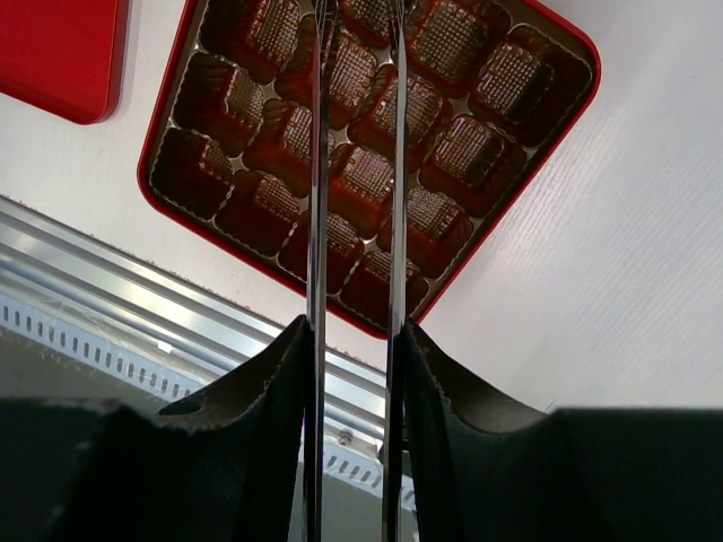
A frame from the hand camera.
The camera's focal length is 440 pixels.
If the arm reached for the image centre instead of the lid at (61, 47), which way would it need to shift to reach the lid at (61, 47), left or right?
Answer:
left
Someone sharing the camera's viewpoint is told to glance toward the lid at (61, 47). With 12 o'clock straight ahead, should they glance nearer 9 o'clock or 3 o'clock?
Answer:
9 o'clock
Pulling the glossy rectangular tray at (505, 73) to centre it in the picture: is the trailing edge its right or left side?
Answer:
right
